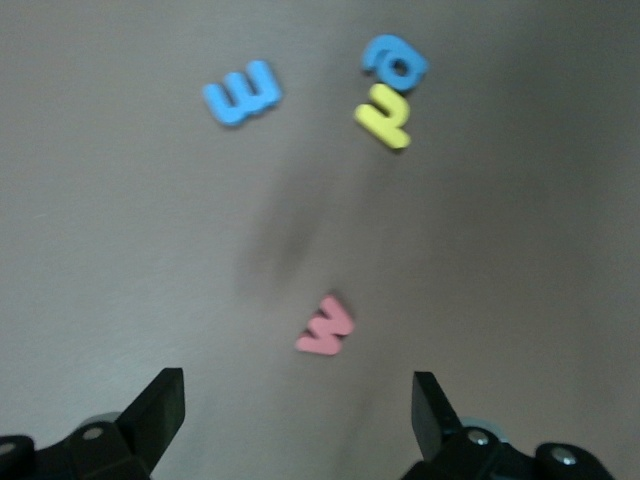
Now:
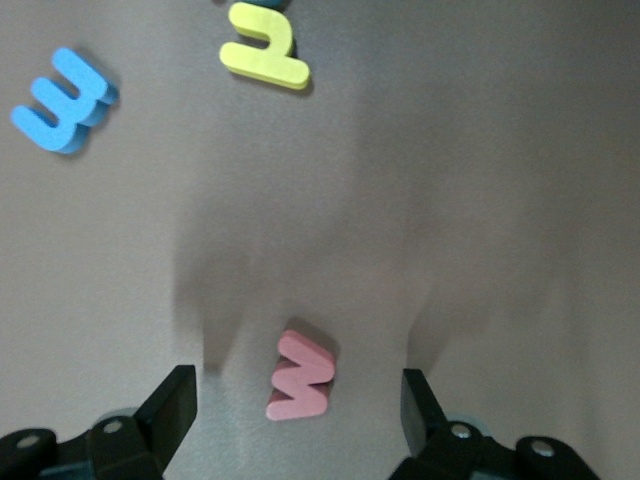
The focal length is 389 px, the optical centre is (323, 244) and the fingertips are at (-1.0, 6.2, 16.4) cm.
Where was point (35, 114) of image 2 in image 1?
[221, 94]
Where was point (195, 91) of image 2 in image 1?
[328, 123]
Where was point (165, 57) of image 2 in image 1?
[319, 95]
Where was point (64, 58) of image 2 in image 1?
[258, 67]
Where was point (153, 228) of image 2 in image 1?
[258, 196]
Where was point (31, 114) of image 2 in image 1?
[219, 93]
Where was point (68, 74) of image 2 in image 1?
[257, 78]
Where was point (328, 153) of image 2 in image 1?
[396, 194]
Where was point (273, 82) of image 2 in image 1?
[381, 139]
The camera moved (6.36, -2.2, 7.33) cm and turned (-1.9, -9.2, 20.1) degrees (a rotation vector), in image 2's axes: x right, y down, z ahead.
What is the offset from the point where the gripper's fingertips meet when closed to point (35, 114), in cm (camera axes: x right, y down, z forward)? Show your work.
In image 1: (221, 94)
Lens distortion: small
With the camera's turn undone = (221, 94) rotated by (1.9, 9.2, -20.1) degrees = (238, 118)
Parallax in x = 238 − 35 = 203 px
Pixels from centre = 238 − 323 = -85 px
Depth = (focal length × move right − pixels from centre × move ahead) ÷ parallax = (389 × 6.36 − (-85) × 7.33) ÷ 203 = (2474.04 − (-623.05)) ÷ 203 = 3097.09 ÷ 203 = 15.3 cm
Right of the camera = (x − centre x) × depth ÷ focal length = (35 − 323) × 15.3 ÷ 389 = -11.3 cm
Down from the camera = (y − centre y) × depth ÷ focal length = (114 − 244) × 15.3 ÷ 389 = -5.1 cm
Offset = (right, down, depth) − fingertips = (-11.3, -5.1, 15.3) − (-1.0, 6.2, 16.4) = (-10.3, -11.3, -1.1) cm
Would the fingertips close on that exact spot? no
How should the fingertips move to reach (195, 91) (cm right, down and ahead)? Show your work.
In image 1: (328, 123)
Lens distortion: small
With the camera's turn undone = (328, 123) rotated by (1.9, 9.2, -20.1) degrees = (345, 103)
Parallax in x = 345 − 195 = 150 px
Pixels from centre = 345 − 323 = 22 px
Depth = (focal length × move right − pixels from centre × move ahead) ÷ parallax = (389 × 6.36 − 22 × 7.33) ÷ 150 = (2474.04 − 161.26) ÷ 150 = 2312.78 ÷ 150 = 15.4 cm
Right of the camera = (x − centre x) × depth ÷ focal length = (195 − 323) × 15.4 ÷ 389 = -5.1 cm
Down from the camera = (y − centre y) × depth ÷ focal length = (91 − 244) × 15.4 ÷ 389 = -6.1 cm
Offset = (right, down, depth) − fingertips = (-5.1, -6.1, 15.4) − (-1.0, 6.2, 16.4) = (-4.1, -12.3, -1.0) cm
Would the fingertips close on that exact spot? no
